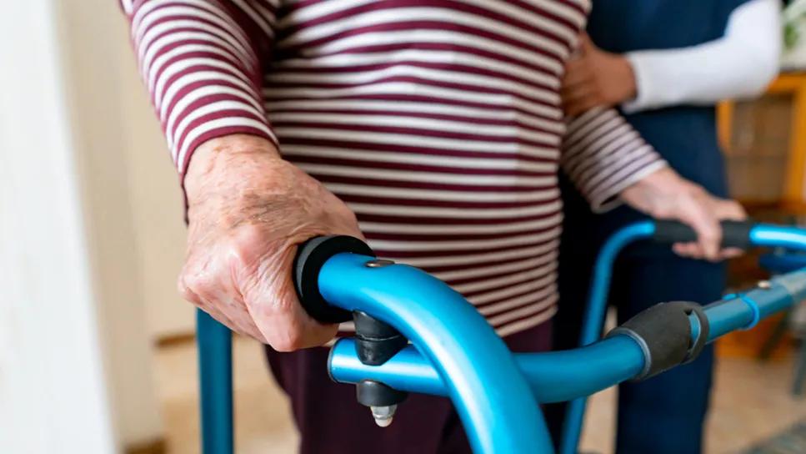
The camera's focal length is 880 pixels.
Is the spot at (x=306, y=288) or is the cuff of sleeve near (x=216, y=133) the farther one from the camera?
The cuff of sleeve near (x=216, y=133).
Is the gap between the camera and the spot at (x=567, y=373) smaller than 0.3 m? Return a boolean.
False
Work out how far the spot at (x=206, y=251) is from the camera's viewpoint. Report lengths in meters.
~0.596 m.
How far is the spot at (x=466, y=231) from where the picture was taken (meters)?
~0.924 m.
